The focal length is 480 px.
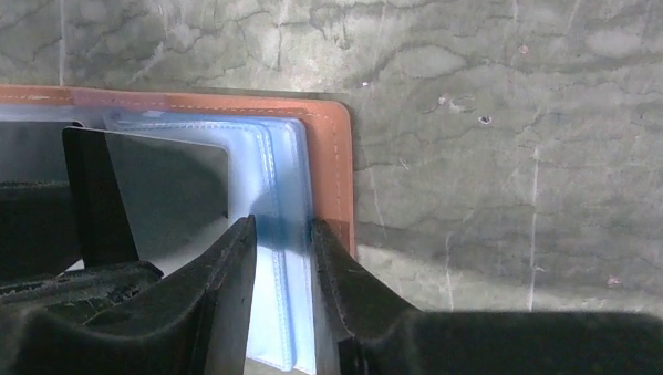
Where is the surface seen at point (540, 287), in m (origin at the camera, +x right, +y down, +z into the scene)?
(0.059, 0.028, 0.141)

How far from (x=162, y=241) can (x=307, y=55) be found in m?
0.09

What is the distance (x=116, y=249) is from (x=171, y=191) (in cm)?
3.2

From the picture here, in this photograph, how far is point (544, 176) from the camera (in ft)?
0.41

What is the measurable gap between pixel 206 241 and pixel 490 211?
0.09m

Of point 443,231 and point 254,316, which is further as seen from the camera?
point 254,316

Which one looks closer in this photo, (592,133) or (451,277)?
(592,133)

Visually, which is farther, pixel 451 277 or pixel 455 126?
pixel 451 277

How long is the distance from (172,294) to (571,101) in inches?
3.85

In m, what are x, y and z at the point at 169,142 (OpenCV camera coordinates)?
(-0.051, -0.014, 0.148)

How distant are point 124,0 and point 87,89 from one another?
0.04 metres

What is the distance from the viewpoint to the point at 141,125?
0.15 m

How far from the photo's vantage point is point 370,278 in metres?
0.10

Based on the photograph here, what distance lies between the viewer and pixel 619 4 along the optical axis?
103 mm

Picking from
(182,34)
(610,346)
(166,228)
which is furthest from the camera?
(166,228)

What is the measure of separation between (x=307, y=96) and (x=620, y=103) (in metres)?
0.08

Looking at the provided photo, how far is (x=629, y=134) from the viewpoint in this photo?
0.12 meters

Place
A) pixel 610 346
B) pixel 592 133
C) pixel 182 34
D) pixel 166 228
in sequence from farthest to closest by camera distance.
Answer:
pixel 166 228 → pixel 182 34 → pixel 592 133 → pixel 610 346

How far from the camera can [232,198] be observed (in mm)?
151

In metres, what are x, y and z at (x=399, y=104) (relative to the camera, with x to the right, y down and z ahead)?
(0.018, -0.022, 0.128)

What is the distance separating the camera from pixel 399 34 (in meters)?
0.12

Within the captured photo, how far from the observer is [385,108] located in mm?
130

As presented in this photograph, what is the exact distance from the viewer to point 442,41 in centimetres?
11.7
